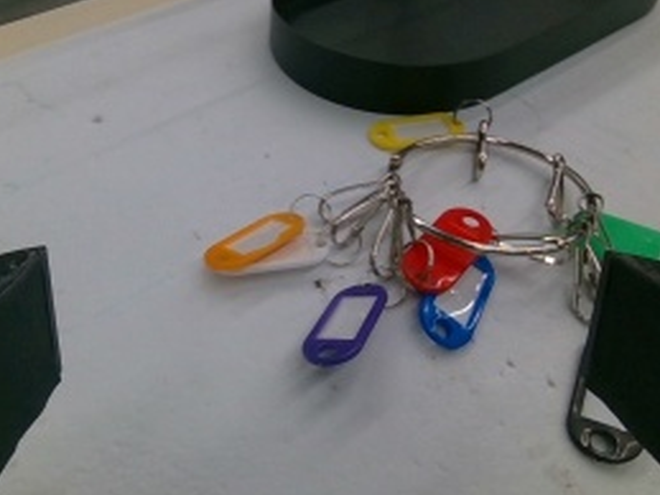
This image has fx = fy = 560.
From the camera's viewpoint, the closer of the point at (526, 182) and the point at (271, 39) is the point at (526, 182).
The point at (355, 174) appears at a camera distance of 26.5 cm.
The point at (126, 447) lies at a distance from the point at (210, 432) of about 2.8 cm.
